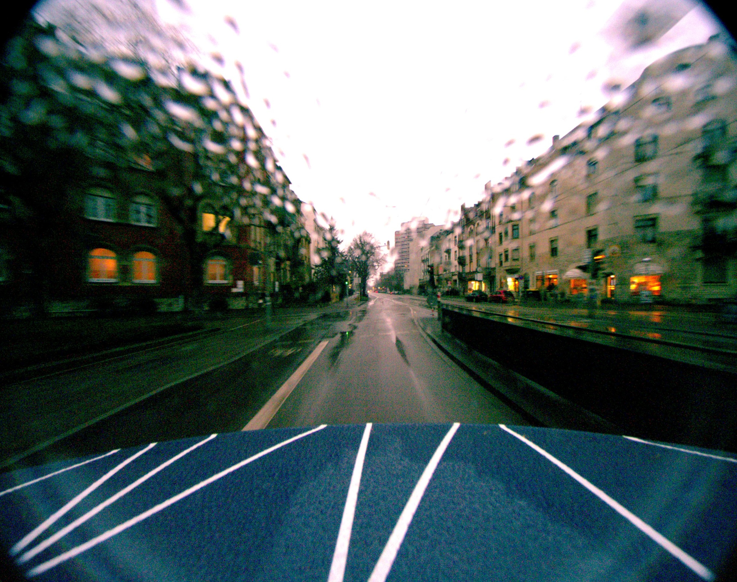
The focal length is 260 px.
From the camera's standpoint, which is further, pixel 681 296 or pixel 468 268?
pixel 468 268

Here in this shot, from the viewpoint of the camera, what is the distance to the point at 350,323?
13533 millimetres

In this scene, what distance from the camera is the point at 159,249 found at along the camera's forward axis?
18503 millimetres

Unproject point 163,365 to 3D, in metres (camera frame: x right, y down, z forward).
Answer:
(-4.99, 1.72, 6.26)

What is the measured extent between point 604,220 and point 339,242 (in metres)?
30.7

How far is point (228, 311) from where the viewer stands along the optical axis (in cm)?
2001

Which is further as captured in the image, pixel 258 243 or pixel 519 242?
pixel 519 242

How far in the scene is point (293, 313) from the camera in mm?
19499

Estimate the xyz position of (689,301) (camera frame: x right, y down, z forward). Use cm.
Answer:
(2505, 57, 2027)

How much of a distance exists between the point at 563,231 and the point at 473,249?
23710 mm

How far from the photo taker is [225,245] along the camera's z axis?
20.6 metres

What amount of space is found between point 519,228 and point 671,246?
55.2 ft

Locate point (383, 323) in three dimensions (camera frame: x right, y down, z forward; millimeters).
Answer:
(680, 1492, 13183)

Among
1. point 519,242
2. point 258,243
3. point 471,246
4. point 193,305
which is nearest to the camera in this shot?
point 193,305

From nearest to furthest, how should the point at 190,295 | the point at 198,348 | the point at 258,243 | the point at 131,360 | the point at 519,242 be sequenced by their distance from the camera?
the point at 131,360
the point at 198,348
the point at 190,295
the point at 258,243
the point at 519,242

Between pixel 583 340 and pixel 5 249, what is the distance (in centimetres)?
2711

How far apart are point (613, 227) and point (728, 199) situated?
6098mm

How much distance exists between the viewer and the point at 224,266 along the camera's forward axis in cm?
2108

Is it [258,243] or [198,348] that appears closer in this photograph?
[198,348]

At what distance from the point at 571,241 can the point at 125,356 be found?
116ft

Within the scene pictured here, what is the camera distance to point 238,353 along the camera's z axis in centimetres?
743

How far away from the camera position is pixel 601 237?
79.0ft

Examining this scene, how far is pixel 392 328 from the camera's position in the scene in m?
11.3
